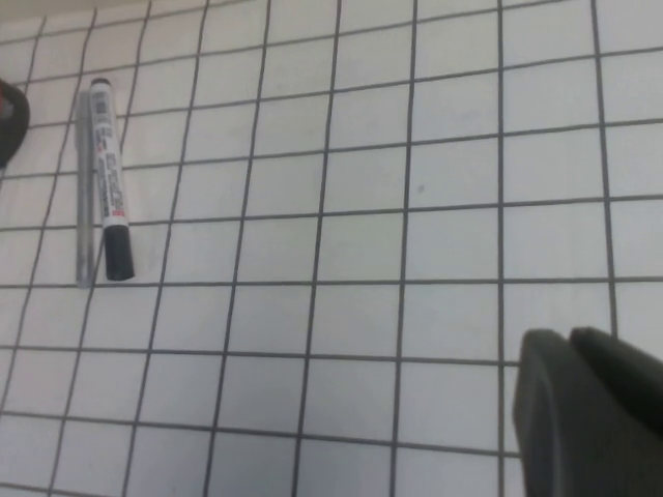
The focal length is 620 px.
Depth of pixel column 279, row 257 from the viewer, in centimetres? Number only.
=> 35.9
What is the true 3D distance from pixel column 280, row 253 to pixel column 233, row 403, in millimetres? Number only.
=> 87
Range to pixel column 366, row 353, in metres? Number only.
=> 0.322
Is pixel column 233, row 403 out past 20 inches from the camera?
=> nope
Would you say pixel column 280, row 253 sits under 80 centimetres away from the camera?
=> yep
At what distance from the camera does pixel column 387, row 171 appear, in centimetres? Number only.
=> 35.4
